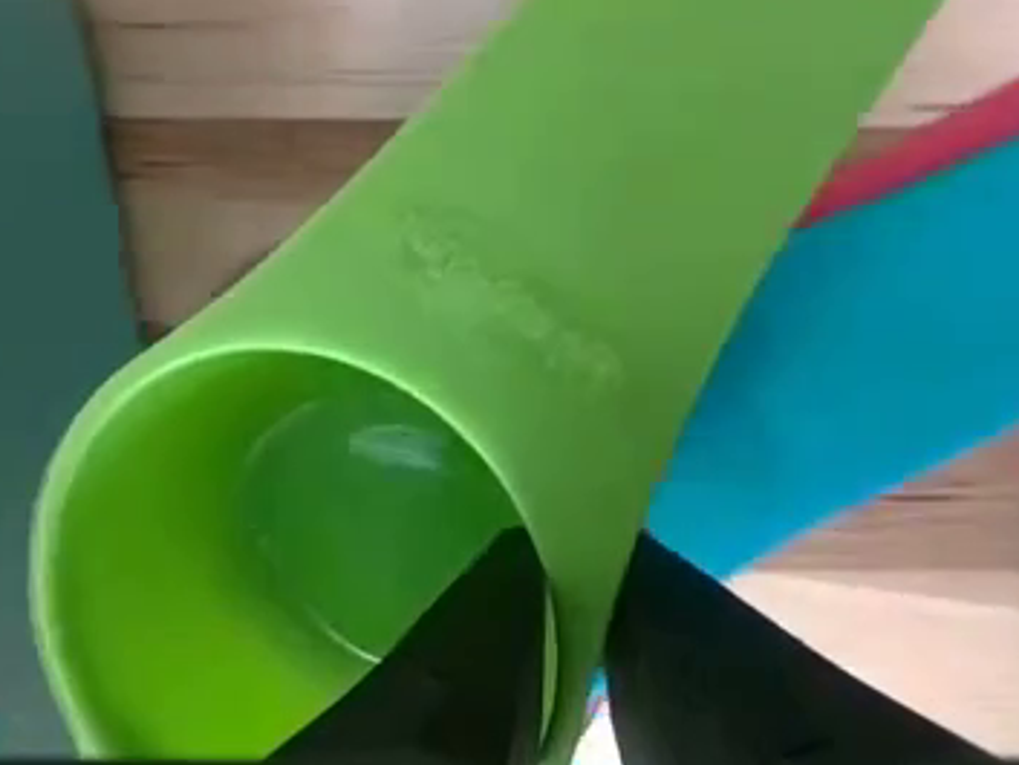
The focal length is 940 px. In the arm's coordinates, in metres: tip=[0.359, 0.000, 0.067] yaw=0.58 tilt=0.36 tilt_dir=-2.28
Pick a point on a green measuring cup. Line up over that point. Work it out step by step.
Green measuring cup: pixel (313, 518)
Going straight down, the gripper lands at: (688, 342)
Offset right in the image ≈ -0.041 m
Offset up in the image ≈ -0.006 m
Image right, in the arm's axes = (cos(yaw), sin(yaw)) = (cos(0.58), sin(0.58)) = (0.836, 0.548)
Image up, in the arm's axes = (-sin(yaw), cos(yaw)) = (-0.548, 0.836)
Move = offset right × image right + offset up × image up = -0.041 × (0.836, 0.548) + (-0.006) × (-0.548, 0.836) = (-0.031, -0.027) m
Target = tip + move = (0.359, 0.000) + (-0.031, -0.027) = (0.328, -0.027) m
Length of the move = √((-0.031)² + (-0.027)²) = 0.041 m
Lined up before moving (within 0.02 m)? 0.041 ≥ 0.02, so no
